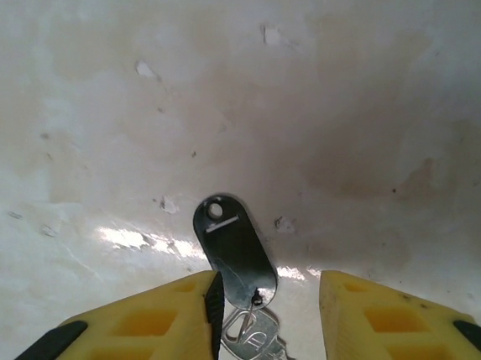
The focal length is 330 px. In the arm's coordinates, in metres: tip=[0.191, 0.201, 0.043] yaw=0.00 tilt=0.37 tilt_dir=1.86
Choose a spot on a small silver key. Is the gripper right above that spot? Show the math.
Small silver key: pixel (260, 343)
Spot straight below the gripper: (280, 242)
Error right in the picture ≈ -0.007 m
Error up in the picture ≈ -0.043 m
Picture right, in the arm's axes = (cos(yaw), sin(yaw)) = (cos(0.00), sin(0.00)) = (1.000, 0.000)
Picture up, in the arm's axes = (-sin(yaw), cos(yaw)) = (0.000, 1.000)
Move = error right × picture right + error up × picture up = -0.007 × (1.000, 0.000) + (-0.043) × (0.000, 1.000) = (-0.007, -0.043) m
Goal = tip + move = (0.191, 0.201) + (-0.007, -0.043) = (0.184, 0.158) m
Length of the move = √((-0.007)² + (-0.043)²) = 0.044 m
Lined up (within 0.02 m)? 0.044 ≥ 0.02, so no
